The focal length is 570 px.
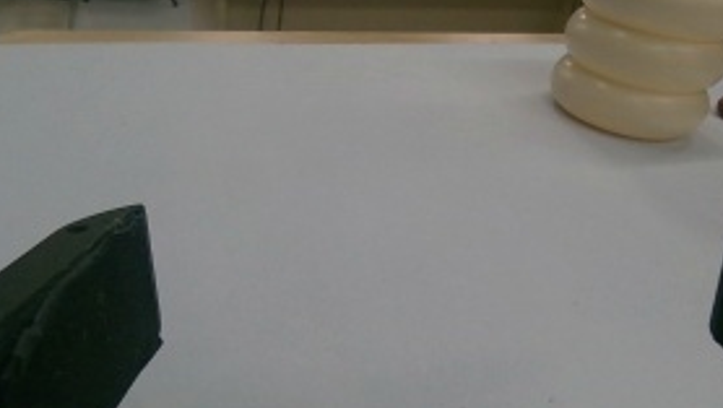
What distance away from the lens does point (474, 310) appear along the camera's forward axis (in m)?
0.203

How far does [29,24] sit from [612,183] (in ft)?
9.358

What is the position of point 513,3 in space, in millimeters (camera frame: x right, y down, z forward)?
(469, -617, 1738)

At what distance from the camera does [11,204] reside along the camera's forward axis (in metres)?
0.227

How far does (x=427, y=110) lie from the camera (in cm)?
36.1

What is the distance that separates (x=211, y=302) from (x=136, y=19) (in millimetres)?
2903

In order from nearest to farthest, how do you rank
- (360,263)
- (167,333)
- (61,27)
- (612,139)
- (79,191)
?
(167,333), (360,263), (79,191), (612,139), (61,27)

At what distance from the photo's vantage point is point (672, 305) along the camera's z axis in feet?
0.716

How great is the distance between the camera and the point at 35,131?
279 mm

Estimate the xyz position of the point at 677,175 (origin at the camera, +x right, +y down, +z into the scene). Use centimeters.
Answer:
(18.4, -1.7, 32.3)

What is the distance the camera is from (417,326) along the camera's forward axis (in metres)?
0.193

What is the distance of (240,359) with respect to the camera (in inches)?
6.79

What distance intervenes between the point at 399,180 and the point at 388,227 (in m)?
0.042

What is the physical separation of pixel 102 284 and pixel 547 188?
0.254m

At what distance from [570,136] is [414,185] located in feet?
0.444

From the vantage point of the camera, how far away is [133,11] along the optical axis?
284.5 centimetres

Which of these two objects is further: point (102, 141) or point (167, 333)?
point (102, 141)

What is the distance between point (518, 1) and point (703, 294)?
168.4 centimetres

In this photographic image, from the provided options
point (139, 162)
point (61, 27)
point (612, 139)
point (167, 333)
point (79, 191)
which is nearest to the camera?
point (167, 333)

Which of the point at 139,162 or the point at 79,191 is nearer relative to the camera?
the point at 79,191

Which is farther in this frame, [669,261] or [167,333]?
[669,261]

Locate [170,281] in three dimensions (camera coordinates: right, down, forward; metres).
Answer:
(-0.067, 0.027, 0.198)

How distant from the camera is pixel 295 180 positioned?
26.6 centimetres
